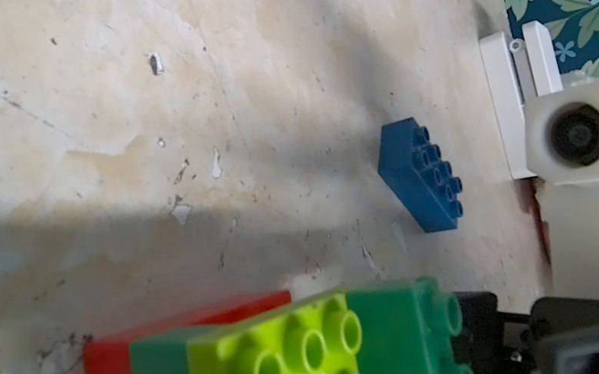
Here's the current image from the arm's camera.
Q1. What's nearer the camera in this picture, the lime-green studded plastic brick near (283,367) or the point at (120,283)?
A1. The lime-green studded plastic brick near (283,367)

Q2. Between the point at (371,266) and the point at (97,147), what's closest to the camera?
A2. The point at (97,147)

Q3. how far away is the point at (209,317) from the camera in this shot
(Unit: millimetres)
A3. 136 millimeters

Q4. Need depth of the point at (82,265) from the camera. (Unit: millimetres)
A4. 120 millimeters

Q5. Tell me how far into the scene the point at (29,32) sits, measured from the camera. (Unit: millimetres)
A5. 117 millimeters

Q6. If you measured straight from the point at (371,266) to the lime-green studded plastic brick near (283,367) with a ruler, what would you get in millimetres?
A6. 145 millimeters

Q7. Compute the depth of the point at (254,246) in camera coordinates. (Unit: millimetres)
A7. 173 millimeters

